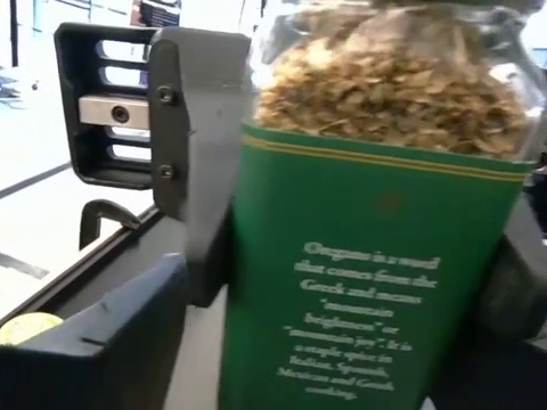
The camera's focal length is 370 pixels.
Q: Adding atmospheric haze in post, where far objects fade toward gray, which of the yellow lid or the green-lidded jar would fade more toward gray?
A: the yellow lid
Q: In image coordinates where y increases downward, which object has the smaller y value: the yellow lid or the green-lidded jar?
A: the green-lidded jar
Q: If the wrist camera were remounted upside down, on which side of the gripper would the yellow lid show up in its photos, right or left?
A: right
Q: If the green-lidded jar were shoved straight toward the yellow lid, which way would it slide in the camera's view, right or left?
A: left
